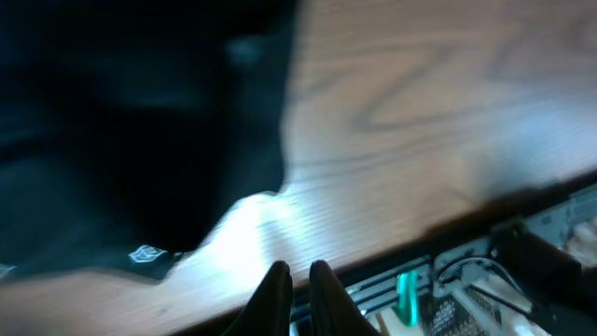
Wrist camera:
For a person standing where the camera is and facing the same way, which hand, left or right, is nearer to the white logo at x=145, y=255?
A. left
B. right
A
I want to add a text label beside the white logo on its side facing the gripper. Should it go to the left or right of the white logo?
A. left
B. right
B
